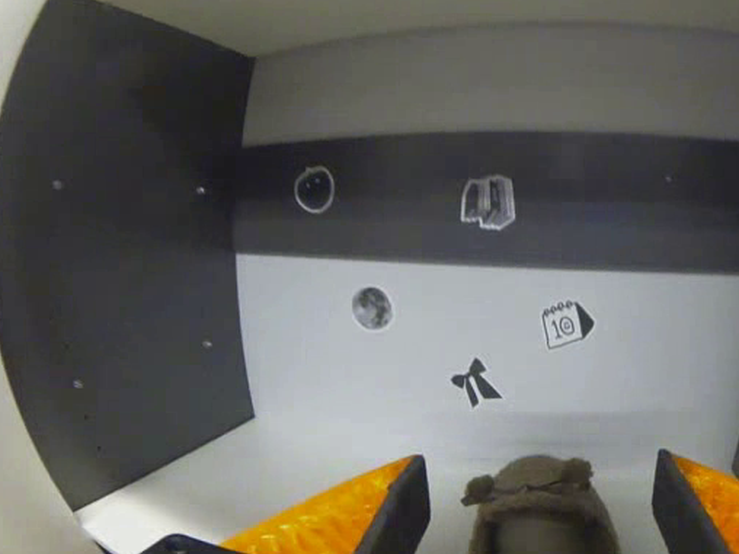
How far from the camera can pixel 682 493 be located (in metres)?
0.092

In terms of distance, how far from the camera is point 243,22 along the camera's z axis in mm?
345

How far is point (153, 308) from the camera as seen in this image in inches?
14.56

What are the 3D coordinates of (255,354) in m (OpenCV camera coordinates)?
(-0.122, 0.087, 0.467)

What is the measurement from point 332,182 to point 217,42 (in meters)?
0.204

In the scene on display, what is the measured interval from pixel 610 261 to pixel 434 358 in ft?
0.554

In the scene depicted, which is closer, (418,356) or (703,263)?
(703,263)

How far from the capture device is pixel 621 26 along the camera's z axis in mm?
278

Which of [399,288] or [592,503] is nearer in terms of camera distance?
[592,503]

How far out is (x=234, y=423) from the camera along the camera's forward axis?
1.502 feet

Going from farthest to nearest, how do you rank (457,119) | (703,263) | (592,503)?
(457,119) → (703,263) → (592,503)

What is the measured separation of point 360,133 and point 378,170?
0.142ft

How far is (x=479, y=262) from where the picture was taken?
35.0cm

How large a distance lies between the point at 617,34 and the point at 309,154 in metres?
0.286

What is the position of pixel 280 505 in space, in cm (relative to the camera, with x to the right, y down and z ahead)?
(-8.9, 20.2, 33.3)

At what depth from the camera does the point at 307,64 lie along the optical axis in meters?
0.404

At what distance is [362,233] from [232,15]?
0.819 feet

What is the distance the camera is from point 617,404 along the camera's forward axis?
1.040 feet

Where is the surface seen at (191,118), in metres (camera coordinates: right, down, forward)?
(-0.175, -0.154, 0.383)

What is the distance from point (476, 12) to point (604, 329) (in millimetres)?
306

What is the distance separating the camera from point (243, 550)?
0.303 ft

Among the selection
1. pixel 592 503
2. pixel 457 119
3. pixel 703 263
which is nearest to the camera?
pixel 592 503
